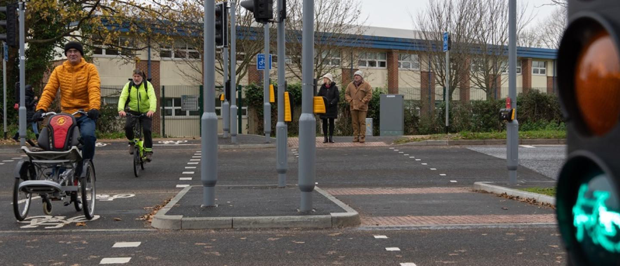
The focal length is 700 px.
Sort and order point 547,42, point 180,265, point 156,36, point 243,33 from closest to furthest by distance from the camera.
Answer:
1. point 180,265
2. point 156,36
3. point 243,33
4. point 547,42

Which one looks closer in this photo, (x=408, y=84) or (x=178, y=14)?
(x=178, y=14)

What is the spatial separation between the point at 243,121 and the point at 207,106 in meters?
22.8

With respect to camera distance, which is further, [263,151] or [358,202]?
[263,151]

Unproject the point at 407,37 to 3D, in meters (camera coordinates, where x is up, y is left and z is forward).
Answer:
(6.93, -7.13, 51.03)

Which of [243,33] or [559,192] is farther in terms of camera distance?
[243,33]

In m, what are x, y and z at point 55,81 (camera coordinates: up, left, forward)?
(0.65, 3.19, 8.78)

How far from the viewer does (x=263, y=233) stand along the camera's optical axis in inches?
292

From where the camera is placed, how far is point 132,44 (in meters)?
32.7

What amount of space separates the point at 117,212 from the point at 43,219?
1.01 meters

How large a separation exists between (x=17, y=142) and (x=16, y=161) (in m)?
6.23

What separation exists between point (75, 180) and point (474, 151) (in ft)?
39.9

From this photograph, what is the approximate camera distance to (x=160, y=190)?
11961 millimetres

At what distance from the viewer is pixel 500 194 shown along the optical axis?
11.0m

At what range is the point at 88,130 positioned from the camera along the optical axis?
837 cm

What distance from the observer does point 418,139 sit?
2102 centimetres

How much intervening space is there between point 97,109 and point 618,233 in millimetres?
7972

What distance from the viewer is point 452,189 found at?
1221 centimetres

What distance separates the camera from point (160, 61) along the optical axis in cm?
3916

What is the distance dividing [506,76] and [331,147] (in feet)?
105

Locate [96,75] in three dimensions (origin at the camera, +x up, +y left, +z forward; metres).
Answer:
(0.72, 2.68, 8.77)

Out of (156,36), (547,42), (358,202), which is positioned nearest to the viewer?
(358,202)

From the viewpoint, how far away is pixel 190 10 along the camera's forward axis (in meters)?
25.8
